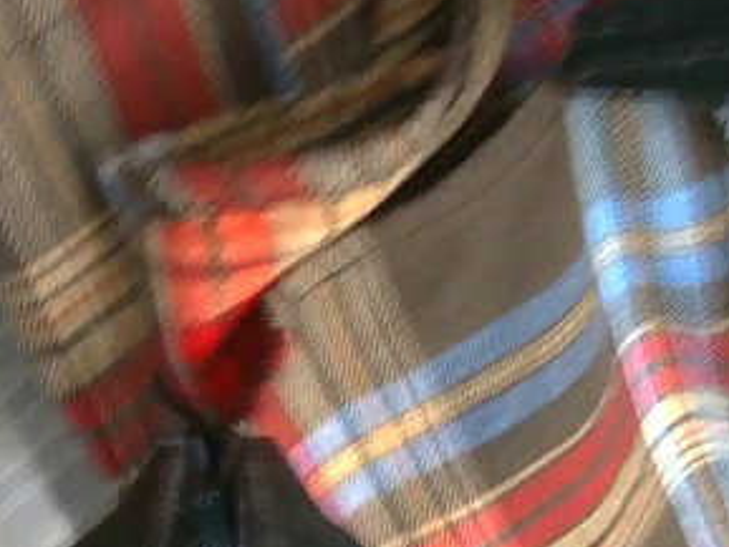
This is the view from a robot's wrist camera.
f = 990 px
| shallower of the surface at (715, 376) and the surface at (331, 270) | surface at (331, 270) |
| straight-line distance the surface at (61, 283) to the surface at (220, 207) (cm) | 3.0 |
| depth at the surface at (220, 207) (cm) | 13.4 |
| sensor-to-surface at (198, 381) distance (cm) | 14.8 |
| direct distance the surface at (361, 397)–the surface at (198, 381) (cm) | 2.9 |
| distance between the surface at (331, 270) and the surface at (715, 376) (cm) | 9.6 |
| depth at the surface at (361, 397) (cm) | 16.3 |
